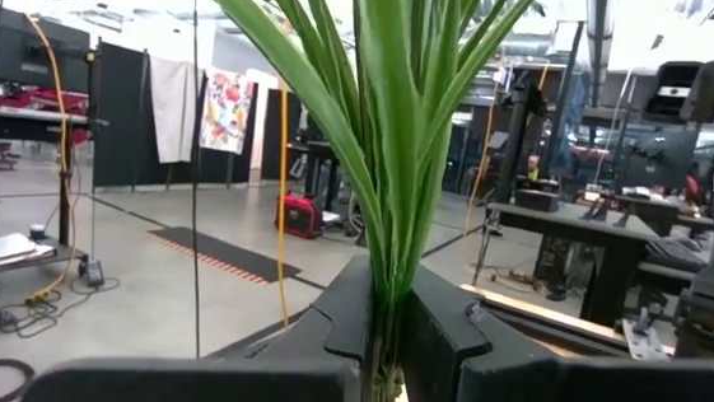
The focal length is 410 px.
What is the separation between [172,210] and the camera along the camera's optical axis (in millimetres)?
4369

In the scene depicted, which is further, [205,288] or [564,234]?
[205,288]

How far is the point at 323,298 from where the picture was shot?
3.05 inches

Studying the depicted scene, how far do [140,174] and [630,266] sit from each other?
5.21m

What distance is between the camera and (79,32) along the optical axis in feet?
7.58

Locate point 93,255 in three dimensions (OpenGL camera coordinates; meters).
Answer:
(-1.897, -0.390, -2.879)

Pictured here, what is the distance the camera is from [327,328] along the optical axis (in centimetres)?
6.6

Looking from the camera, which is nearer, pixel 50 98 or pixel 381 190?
pixel 381 190

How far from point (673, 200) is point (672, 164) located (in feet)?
0.98

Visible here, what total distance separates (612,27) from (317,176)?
312.4 cm

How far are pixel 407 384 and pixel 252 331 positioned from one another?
2.32 meters

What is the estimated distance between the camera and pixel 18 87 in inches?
84.73

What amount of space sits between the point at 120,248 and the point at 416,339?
138.72 inches

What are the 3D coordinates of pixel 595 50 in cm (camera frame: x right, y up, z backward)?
(234.5, 148.6, -414.3)

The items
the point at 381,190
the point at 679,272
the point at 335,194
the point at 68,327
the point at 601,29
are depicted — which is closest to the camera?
the point at 381,190

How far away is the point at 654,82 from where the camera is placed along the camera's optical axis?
454mm

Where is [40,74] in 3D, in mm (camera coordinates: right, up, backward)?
(-1704, 681, -2151)

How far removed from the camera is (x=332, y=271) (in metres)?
3.41

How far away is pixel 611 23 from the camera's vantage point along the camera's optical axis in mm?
3526

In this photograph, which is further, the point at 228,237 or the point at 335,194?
the point at 335,194

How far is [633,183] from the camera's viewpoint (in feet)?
11.34

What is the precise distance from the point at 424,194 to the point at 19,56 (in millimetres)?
2754

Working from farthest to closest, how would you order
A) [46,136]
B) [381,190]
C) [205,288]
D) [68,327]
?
[205,288] > [46,136] > [68,327] > [381,190]
